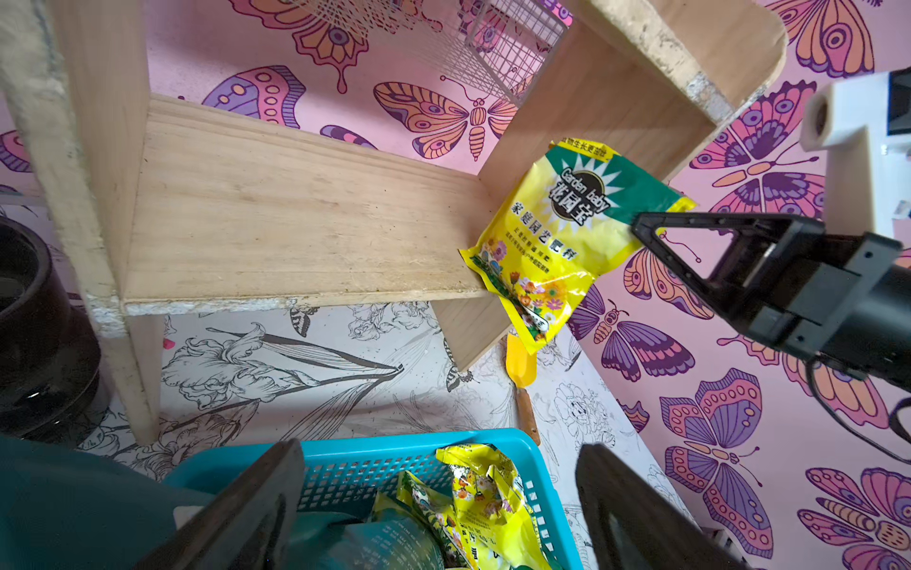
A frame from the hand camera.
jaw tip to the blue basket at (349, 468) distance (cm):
22.4
